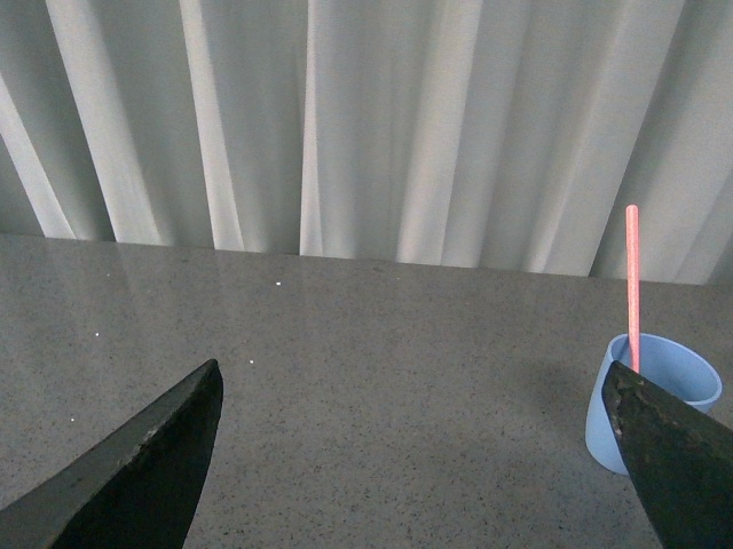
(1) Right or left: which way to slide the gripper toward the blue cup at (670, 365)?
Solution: The blue cup at (670, 365) is positioned to the gripper's right.
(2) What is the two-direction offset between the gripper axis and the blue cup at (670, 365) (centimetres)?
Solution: In the gripper's own frame, pointing the fingers straight at the blue cup at (670, 365) calls for a shift of 24.0 cm to the right and 17.5 cm down.
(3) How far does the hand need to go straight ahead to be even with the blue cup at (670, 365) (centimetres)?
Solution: Along the tool axis, the blue cup at (670, 365) sits beyond the tool tip by 20.8 cm.
